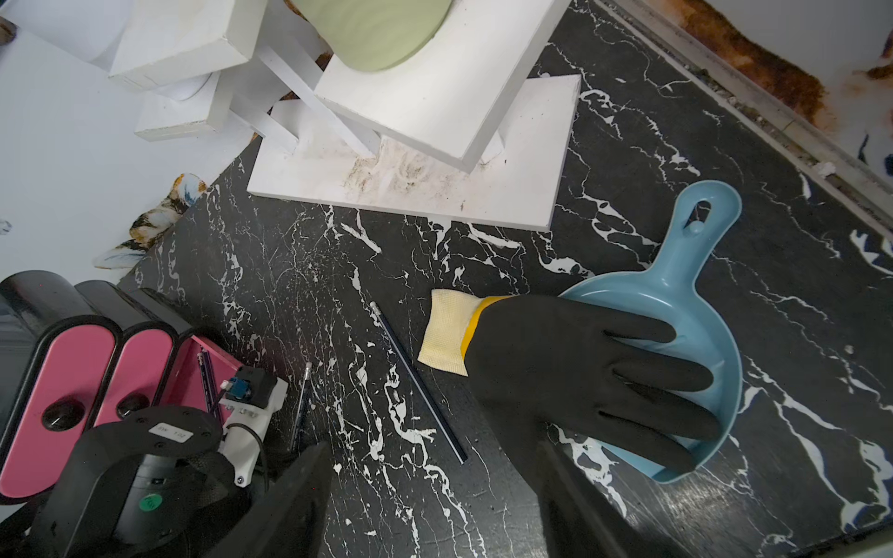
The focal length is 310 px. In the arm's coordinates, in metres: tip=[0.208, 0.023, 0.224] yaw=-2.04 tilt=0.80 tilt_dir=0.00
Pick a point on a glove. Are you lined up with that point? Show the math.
Glove: pixel (541, 357)
Spot straight below the gripper: (531, 399)
Gap right in the picture ≈ 0.011 m
Gap up in the picture ≈ 0.032 m
Picture right, in the arm's axes = (cos(yaw), sin(yaw)) = (cos(-2.04), sin(-2.04)) = (-0.452, -0.892)
Picture up, in the arm's axes = (-sin(yaw), cos(yaw)) = (0.892, -0.452)
Move = gap right · picture right + gap up · picture up = 0.011 · (-0.452, -0.892) + 0.032 · (0.892, -0.452) = (0.024, -0.024) m
Goal = tip + move = (0.208, 0.023) + (0.024, -0.024) = (0.232, -0.001) m
Distance to move = √(0.024² + (-0.024)²) = 0.034 m
Lined up (within 0.02 m)? 0.034 ≥ 0.02, so no
